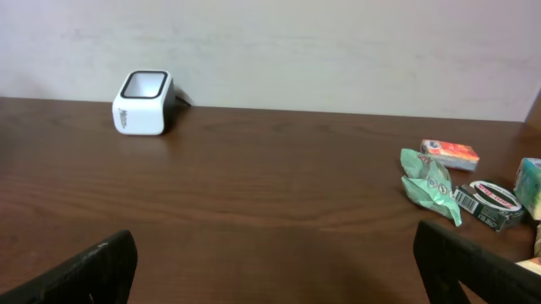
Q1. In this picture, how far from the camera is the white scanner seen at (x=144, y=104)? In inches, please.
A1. 18.5

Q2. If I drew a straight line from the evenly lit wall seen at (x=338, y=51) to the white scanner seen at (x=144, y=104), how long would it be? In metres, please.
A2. 0.387

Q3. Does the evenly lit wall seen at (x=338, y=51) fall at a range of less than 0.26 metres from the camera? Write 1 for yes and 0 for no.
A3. 0

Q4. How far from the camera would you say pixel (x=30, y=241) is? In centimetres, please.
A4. 29.4

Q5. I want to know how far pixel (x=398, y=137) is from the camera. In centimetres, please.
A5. 53.1

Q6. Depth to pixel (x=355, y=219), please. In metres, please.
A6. 0.337

